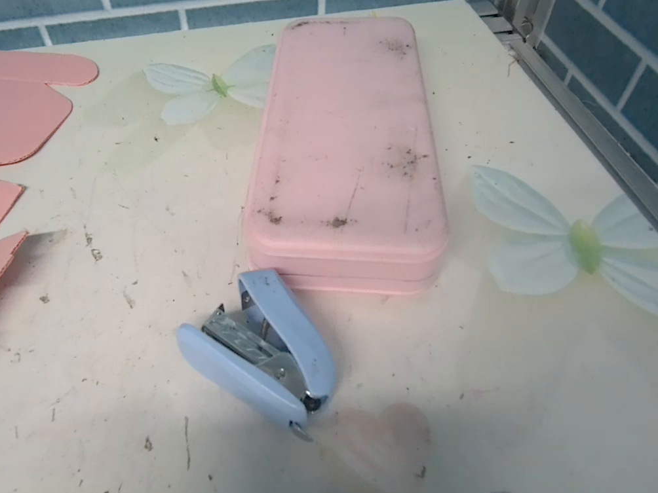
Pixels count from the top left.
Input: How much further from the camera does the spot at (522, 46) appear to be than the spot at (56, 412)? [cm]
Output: approximately 22.5 cm
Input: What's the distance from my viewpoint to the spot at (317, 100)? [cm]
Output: approximately 25.4 cm
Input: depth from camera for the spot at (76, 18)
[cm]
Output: approximately 37.1 cm
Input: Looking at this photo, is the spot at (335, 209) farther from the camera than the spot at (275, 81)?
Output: no
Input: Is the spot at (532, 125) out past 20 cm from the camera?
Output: yes
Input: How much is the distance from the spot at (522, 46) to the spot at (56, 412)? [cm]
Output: approximately 40.1 cm
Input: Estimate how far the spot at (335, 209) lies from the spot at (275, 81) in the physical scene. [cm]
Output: approximately 11.1 cm
